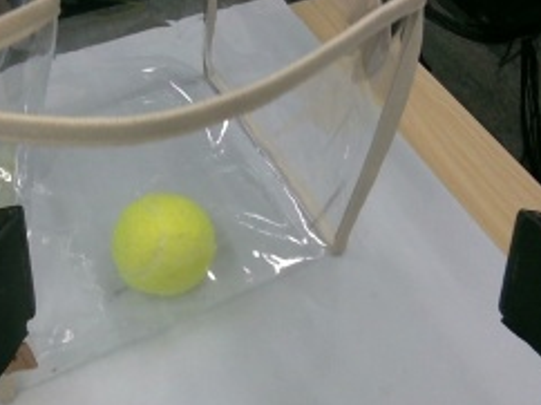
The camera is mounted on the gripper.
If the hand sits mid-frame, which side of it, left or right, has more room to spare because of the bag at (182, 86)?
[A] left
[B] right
[B]
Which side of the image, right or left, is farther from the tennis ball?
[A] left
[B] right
[B]
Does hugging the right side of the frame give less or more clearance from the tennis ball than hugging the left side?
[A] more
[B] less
[A]
